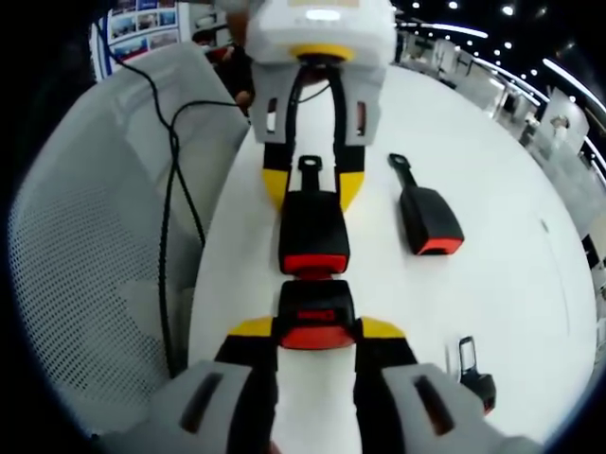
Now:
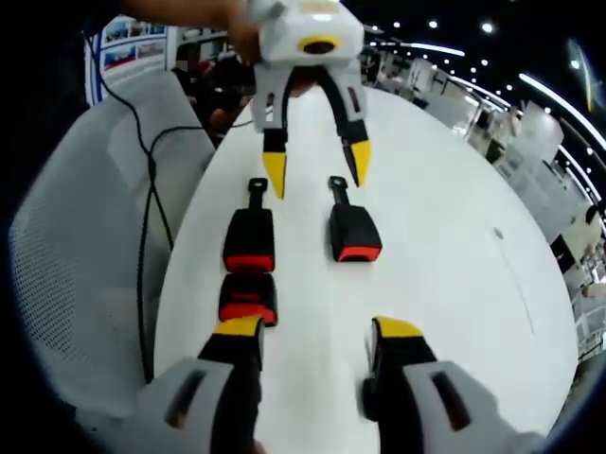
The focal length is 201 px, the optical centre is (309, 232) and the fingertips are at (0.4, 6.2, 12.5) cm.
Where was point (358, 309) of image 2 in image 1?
[440, 311]
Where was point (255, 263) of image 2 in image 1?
[322, 264]
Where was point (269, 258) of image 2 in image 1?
[342, 257]
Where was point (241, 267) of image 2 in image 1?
[304, 268]
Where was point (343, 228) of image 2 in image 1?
[422, 215]
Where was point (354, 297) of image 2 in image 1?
[436, 298]
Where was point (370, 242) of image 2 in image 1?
[453, 233]
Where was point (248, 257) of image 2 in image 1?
[314, 257]
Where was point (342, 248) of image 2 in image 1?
[425, 240]
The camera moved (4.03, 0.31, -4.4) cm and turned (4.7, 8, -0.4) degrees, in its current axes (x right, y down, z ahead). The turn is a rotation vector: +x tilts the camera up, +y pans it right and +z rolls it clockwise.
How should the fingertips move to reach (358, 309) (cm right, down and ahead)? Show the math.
In image 1: (440, 311)
Lens distortion: too large to triangulate
Depth: about 18.2 cm
Right of the camera: about 4.9 cm
Down from the camera: about 7.5 cm
From the fingertips = (right, down, depth) - fingertips = (4.9, 7.5, 18.2) - (0.4, 6.2, 12.5) = (4.5, 1.3, 5.7) cm
Would the fingertips close on that exact spot? no
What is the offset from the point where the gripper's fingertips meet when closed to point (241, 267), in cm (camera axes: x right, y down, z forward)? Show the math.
In image 1: (304, 268)
Lens distortion: too large to triangulate
Depth: about 17.2 cm
Right of the camera: about -6.1 cm
Down from the camera: about 3.2 cm
From the fingertips = (right, down, depth) - fingertips = (-6.1, 3.2, 17.2) - (0.4, 6.2, 12.5) = (-6.5, -3.0, 4.7) cm
Would the fingertips close on that exact spot? no
